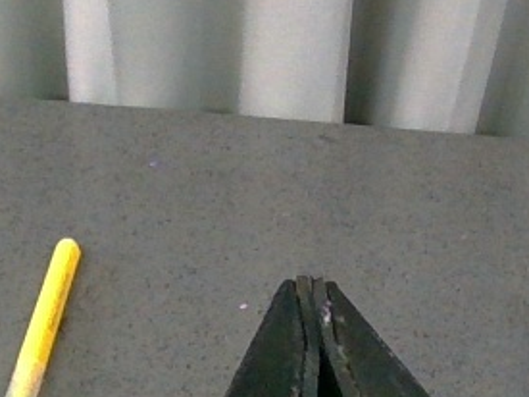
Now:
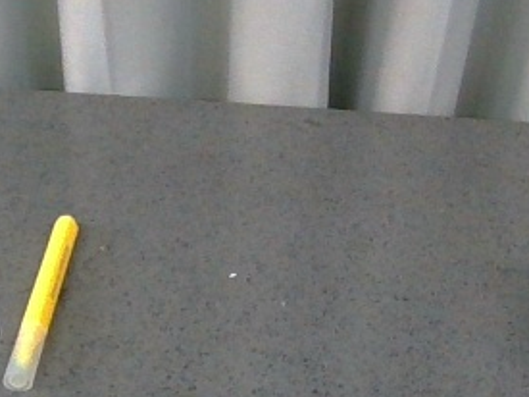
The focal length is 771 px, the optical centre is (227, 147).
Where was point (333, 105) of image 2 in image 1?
[349, 119]
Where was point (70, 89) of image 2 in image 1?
[74, 99]
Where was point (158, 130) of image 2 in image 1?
[166, 144]
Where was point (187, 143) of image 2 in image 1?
[196, 159]
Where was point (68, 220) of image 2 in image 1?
[70, 243]
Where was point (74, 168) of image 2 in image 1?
[77, 185]
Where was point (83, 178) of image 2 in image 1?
[87, 196]
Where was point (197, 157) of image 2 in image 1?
[206, 174]
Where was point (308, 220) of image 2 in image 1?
[323, 246]
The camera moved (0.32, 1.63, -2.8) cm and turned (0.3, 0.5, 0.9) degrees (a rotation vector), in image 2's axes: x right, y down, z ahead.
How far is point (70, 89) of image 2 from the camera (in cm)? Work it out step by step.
Match in image 1: (74, 99)
Lens distortion: small
With the camera's turn undone = (74, 99) rotated by (-0.3, -0.5, -0.9) degrees = (66, 105)
Parallax in y = 105 - 89 = 16 px
Pixels from centre = 105 - 147 = -42 px
Depth = (focal length * move down - pixels from centre * move ahead) / parallax = (771 * 1.63 - (-42) * (-2.8)) / 16 = (1256.73 - 117.6) / 16 = 1139.13 / 16 = 71.2 cm
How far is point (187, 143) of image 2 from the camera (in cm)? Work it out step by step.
Match in image 1: (196, 159)
Lens distortion: small
With the camera's turn undone = (196, 159) rotated by (-0.3, -0.5, -0.9) degrees = (189, 164)
Parallax in y = 164 - 143 = 21 px
Pixels from centre = 164 - 147 = 17 px
Depth = (focal length * move down - pixels from centre * move ahead) / parallax = (771 * 1.63 - 17 * (-2.8)) / 21 = (1256.73 - (-47.6)) / 21 = 1304.33 / 21 = 62.1 cm
